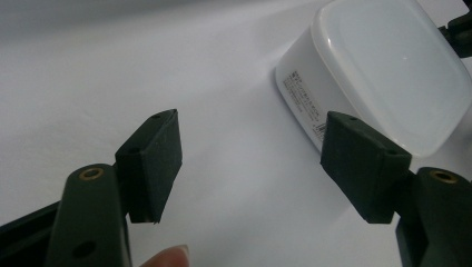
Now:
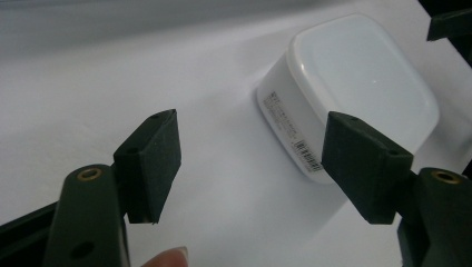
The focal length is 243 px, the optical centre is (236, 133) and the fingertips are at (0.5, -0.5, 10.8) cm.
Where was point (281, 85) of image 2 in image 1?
[303, 63]
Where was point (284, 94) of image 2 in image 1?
[307, 72]
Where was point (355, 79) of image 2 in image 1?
[385, 54]
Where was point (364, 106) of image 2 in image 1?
[395, 84]
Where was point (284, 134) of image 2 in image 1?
[305, 116]
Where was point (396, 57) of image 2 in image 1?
[428, 30]
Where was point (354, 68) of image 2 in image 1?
[384, 42]
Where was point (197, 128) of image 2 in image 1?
[207, 115]
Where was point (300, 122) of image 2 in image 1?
[323, 103]
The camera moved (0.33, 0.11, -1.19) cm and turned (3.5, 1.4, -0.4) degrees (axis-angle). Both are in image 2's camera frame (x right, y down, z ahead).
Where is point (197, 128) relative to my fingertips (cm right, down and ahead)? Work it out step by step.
In image 1: (207, 115)
Lens distortion: small
Without the rotation = (207, 115) rotated by (-3.5, -1.4, 0.4) degrees = (201, 130)
Parallax in x = 201 − 197 = 4 px, too small to triangulate
Depth by eye ≈ 17.9 cm
Right of the camera = (x − centre x) × depth / focal length = (197 − 236) × 17.9 / 243 = -2.9 cm
Down from the camera = (y − centre y) × depth / focal length = (128 − 133) × 17.9 / 243 = -0.4 cm
From the fingertips = (right, down, depth) − fingertips = (-2.9, -0.4, 17.9) − (0.5, -0.5, 10.8) = (-3.4, 0.1, 7.1) cm
Between the fingers? no
